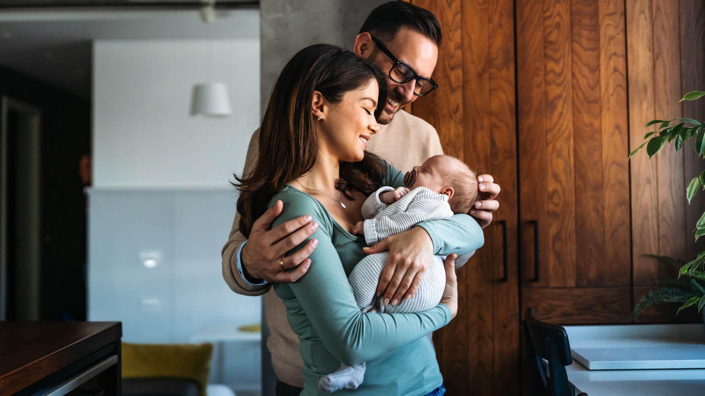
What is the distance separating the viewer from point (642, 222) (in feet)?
6.68

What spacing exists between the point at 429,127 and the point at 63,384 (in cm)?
134

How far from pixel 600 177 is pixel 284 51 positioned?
55.6 inches

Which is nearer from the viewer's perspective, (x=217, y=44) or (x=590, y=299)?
(x=590, y=299)

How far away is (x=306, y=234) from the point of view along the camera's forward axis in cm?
99

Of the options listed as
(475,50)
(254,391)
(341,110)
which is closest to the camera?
(341,110)

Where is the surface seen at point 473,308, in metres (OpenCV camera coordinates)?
(0.48, 0.44, 2.02)

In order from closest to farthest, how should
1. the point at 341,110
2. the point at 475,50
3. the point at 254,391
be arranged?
the point at 341,110 → the point at 475,50 → the point at 254,391

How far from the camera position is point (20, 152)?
21.6ft

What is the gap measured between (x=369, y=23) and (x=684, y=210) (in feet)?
4.80

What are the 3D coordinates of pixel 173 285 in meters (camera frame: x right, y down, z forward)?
(-1.83, 0.90, 5.23)

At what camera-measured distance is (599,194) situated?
2033 millimetres

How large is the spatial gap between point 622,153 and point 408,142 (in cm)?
93

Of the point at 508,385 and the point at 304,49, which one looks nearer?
the point at 304,49

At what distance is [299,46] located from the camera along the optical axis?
224cm

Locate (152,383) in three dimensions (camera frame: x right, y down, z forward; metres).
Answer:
(-1.30, 1.21, 3.33)

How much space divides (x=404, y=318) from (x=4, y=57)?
645 cm

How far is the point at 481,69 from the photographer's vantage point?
201 centimetres

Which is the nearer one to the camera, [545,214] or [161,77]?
[545,214]

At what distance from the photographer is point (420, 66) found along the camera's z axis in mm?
1583

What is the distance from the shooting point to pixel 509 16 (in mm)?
2020

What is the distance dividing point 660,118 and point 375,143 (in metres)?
1.20

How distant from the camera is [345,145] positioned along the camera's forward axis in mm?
1156
